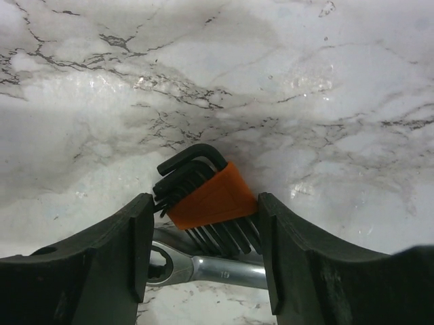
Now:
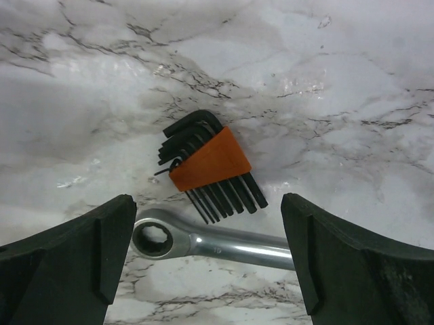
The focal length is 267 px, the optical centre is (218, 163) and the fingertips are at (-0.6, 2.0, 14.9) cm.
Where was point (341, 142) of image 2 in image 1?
[359, 149]
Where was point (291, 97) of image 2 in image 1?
[294, 100]
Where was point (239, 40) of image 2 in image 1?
[227, 40]
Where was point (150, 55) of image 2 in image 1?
[128, 68]
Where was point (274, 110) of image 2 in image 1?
[275, 118]
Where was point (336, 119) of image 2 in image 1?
[350, 122]
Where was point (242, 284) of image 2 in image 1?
[256, 316]
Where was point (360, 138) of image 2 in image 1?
[381, 142]
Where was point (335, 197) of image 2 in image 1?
[356, 213]
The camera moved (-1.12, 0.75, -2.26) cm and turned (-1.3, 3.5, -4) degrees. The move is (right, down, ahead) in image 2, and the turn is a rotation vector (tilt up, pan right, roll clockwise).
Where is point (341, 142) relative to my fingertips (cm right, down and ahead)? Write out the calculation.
Match in image 1: (359, 149)
Lens distortion: small
With the camera's turn undone = (359, 149) rotated by (1.3, -3.5, 4) degrees = (340, 152)
Disparity in y = 152 - 142 = 10 px
Pixels from centre = 152 - 163 = -11 px
Depth = (focal length · move down - pixels from centre · move ahead) / disparity = (267 · 0.75 - (-11) · (-2.26)) / 10 = (200.25 - 24.86) / 10 = 175.39 / 10 = 17.5 cm
Right of the camera = (x - centre x) · depth / focal length = (341 - 218) · 17.5 / 267 = 8.1 cm
Down from the camera = (y - centre y) · depth / focal length = (142 - 163) · 17.5 / 267 = -1.4 cm
From the fingertips = (right, down, depth) - fingertips = (8.1, -1.4, 17.5) - (-0.6, 2.0, 14.9) = (8.7, -3.4, 2.6) cm
Between the fingers? no
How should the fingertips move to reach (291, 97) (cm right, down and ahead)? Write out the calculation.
Match in image 1: (294, 100)
Lens distortion: small
With the camera's turn undone = (294, 100) rotated by (1.3, -3.5, 4) degrees = (281, 99)
Disparity in x = 281 - 291 = -10 px
Pixels from centre = 281 - 218 = 63 px
Depth = (focal length · move right - pixels from centre · move ahead) / disparity = (267 · (-1.12) - 63 · (-2.26)) / (-10) = (-299.04 - (-142.38)) / (-10) = -156.66 / (-10) = 15.7 cm
Right of the camera = (x - centre x) · depth / focal length = (291 - 218) · 15.7 / 267 = 4.3 cm
Down from the camera = (y - centre y) · depth / focal length = (97 - 163) · 15.7 / 267 = -3.9 cm
From the fingertips = (right, down, depth) - fingertips = (4.3, -3.9, 15.7) - (-0.6, 2.0, 14.9) = (4.9, -5.9, 0.8) cm
Between the fingers? no
